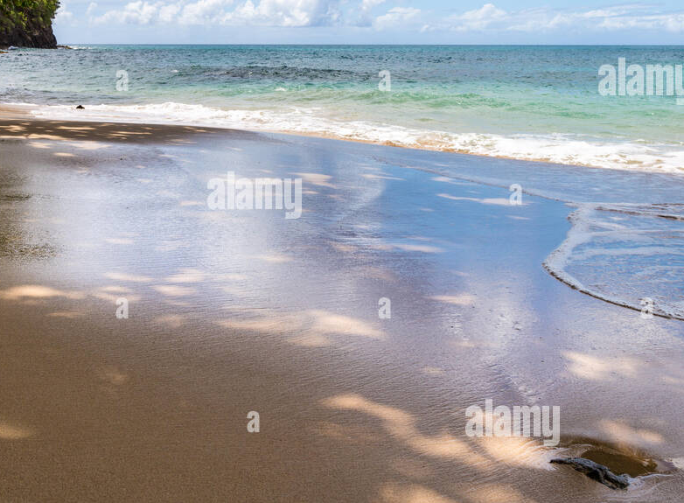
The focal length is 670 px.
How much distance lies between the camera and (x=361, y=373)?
332 centimetres

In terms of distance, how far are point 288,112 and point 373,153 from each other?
31.2 feet

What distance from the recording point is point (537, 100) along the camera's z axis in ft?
91.5

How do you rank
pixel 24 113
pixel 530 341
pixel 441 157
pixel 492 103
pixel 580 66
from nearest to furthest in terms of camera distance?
pixel 530 341, pixel 441 157, pixel 24 113, pixel 492 103, pixel 580 66

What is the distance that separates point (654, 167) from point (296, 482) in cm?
1176

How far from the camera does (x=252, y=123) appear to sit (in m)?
17.7

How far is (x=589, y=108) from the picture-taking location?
2433 cm

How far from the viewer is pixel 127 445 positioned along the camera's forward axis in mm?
2461

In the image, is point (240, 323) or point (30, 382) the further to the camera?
point (240, 323)

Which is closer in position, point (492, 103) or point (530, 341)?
point (530, 341)

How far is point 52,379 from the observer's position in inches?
112

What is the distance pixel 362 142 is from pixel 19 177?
8.24m

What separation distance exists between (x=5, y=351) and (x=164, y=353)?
755mm

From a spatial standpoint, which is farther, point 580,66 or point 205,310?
point 580,66

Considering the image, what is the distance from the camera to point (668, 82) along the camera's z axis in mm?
43066

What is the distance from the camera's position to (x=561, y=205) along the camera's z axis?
8145mm

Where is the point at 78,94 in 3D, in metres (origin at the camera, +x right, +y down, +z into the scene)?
(-10.28, -6.11, 24.90)

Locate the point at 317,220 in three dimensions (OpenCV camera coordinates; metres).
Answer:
(-0.24, -0.29, 6.25)

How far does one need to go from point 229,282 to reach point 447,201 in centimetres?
379

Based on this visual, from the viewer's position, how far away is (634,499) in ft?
8.45

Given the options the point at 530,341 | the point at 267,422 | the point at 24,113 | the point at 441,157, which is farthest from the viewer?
the point at 24,113

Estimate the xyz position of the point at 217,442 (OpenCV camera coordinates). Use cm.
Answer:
(-49, 74, 257)

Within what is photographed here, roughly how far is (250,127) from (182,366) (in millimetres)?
14136
